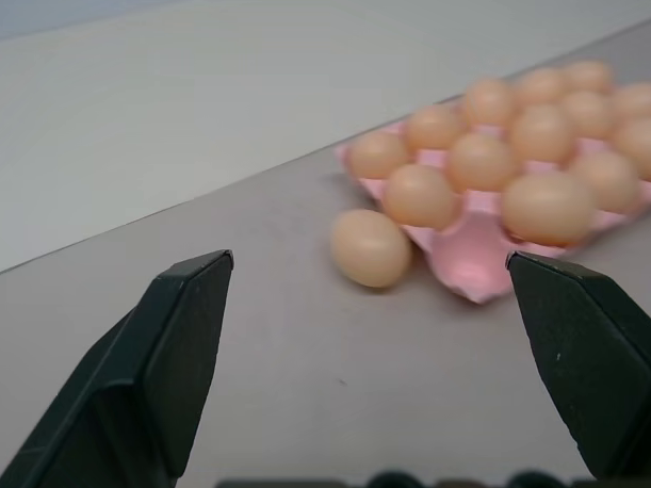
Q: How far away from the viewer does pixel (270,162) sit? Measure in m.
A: 0.313 m
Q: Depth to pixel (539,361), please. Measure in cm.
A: 8.9 cm
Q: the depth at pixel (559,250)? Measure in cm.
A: 21.9 cm
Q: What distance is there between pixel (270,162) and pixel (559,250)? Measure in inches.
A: 7.9 in
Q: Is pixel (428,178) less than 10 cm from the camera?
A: no
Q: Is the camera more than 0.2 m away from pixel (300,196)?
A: yes
